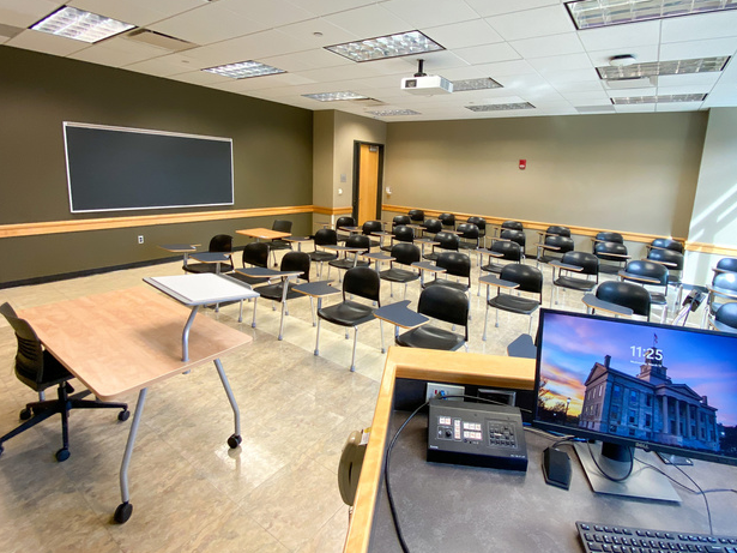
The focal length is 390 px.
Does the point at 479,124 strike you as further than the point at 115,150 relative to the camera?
Yes

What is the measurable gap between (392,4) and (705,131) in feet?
20.8

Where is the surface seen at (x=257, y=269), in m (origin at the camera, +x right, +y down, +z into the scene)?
(-1.16, -0.08, 4.27)

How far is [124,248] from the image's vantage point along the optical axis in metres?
6.52

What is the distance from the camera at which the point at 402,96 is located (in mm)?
6732

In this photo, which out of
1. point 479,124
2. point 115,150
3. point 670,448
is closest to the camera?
point 670,448

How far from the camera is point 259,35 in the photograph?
4.09m

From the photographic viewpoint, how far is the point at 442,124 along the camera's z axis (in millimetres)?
9240

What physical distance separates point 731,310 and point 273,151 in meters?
7.85

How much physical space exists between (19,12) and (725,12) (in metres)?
5.99

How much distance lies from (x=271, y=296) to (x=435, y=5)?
2.97 m

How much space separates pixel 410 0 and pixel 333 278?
4.10m

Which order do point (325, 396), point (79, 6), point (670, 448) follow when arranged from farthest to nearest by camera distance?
point (79, 6) → point (325, 396) → point (670, 448)

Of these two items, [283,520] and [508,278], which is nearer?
[283,520]

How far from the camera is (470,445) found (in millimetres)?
1090

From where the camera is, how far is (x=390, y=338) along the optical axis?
13.7 feet

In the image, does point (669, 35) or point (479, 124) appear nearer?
point (669, 35)

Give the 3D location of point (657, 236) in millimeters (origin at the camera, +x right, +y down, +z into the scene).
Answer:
(5368, -735, 6868)

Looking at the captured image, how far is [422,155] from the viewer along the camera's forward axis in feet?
31.9

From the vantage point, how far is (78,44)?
16.0 ft

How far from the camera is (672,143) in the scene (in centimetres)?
653

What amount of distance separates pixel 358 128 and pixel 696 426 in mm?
9295

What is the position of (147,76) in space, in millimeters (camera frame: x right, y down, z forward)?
(-3379, -3105, 6352)
